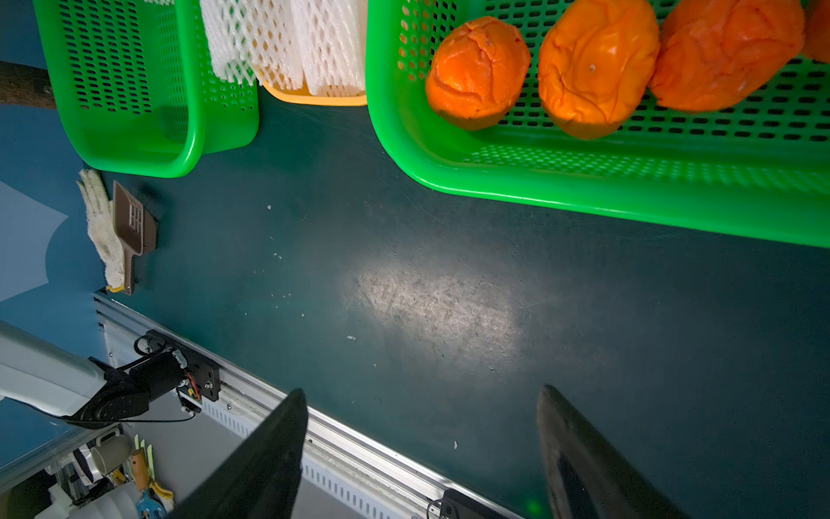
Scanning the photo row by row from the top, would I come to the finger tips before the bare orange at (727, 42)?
No.
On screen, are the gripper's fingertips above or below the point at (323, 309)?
Below.
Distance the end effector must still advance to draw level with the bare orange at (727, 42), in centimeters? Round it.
11 cm.
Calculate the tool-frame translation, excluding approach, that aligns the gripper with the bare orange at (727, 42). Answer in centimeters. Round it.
Right: 16 cm / up: 11 cm.
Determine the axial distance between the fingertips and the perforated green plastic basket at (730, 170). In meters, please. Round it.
0.11 m.
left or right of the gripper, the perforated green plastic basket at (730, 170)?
Right.
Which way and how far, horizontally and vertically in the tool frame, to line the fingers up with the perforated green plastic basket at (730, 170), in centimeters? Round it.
Right: 19 cm / up: 5 cm.
